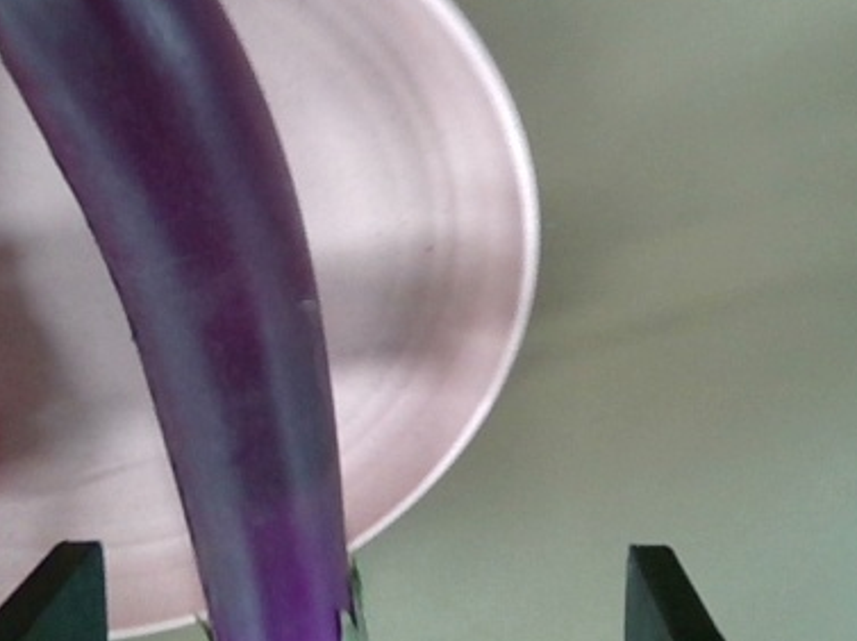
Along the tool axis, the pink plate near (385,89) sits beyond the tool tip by 49 mm.
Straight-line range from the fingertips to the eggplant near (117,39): 103 mm.
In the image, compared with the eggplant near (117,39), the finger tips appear lower.
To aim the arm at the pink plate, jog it 1 mm to the right and 91 mm up.
